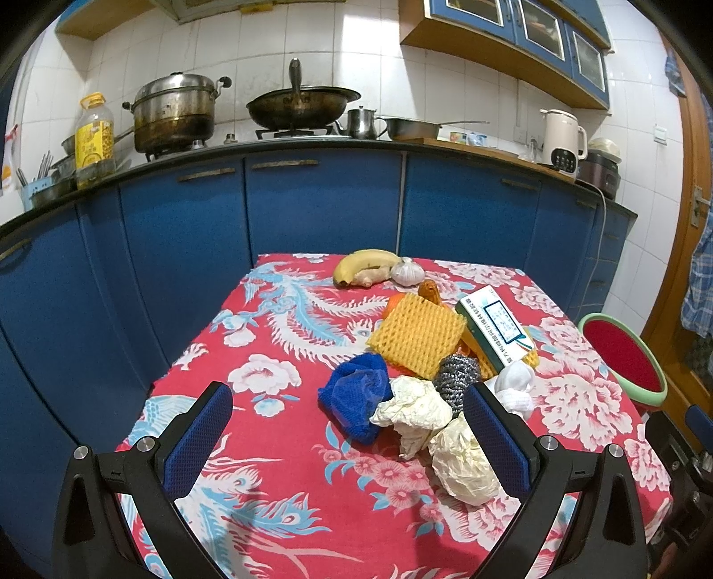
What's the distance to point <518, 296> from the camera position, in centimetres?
43.0 cm.
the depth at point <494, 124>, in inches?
38.3 in.
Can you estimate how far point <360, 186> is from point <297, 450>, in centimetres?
58.4 cm.
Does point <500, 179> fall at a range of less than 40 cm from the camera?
Nope.
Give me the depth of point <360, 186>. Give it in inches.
24.2 in.
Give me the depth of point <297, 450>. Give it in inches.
7.5 in.
